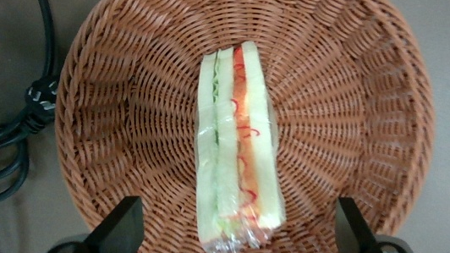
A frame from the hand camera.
### Before approaching the basket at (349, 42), how far must I move horizontally and vertically to be lined up in m? Answer in a sentence.
To center the basket on the tool axis, the gripper moves 0.085 m to the right and 0.078 m up.

### How far would the fingers have to move in a straight line to touch the sandwich in m? Answer in a sentence.
Measured from the fingertips, the sandwich is 0.050 m away.

### How far ahead along the tool axis is the basket from the TCP in m? Answer in a sentence.
The fingertips would draw even with the basket after a forward move of 0.134 m.

